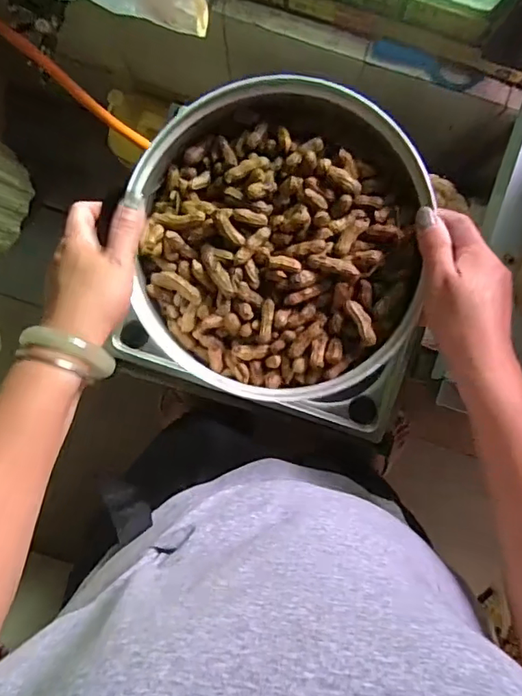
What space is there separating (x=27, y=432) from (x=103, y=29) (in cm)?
77.6

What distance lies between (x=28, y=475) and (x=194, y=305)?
0.186 m

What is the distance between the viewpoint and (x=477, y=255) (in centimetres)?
38.8

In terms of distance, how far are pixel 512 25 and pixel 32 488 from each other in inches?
27.30

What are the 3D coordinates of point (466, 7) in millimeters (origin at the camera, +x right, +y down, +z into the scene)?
(238, -394, 597)

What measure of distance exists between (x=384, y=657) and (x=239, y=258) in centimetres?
31.6

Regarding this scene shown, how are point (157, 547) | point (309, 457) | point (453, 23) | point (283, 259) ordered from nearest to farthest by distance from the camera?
1. point (157, 547)
2. point (283, 259)
3. point (453, 23)
4. point (309, 457)

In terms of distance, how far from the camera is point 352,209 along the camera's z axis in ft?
1.424

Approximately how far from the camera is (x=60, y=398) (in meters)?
0.364

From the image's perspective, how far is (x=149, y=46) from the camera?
90.2 cm

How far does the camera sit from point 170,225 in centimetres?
44.3

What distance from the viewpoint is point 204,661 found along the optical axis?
7.12 inches

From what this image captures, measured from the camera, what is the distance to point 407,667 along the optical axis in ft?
0.598

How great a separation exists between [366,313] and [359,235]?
66 millimetres

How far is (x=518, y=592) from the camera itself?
35.1 centimetres

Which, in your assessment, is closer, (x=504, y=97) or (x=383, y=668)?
(x=383, y=668)

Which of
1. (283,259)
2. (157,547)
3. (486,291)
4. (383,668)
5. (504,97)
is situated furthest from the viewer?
(504,97)

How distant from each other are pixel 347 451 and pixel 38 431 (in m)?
0.816

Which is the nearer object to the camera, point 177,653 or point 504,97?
point 177,653

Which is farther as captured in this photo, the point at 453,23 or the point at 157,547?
the point at 453,23

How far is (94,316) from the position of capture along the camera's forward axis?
15.11 inches

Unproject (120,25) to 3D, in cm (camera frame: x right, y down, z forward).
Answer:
(-23.6, -54.0, 86.4)

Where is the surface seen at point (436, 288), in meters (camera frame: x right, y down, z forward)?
(0.131, -0.045, 0.387)
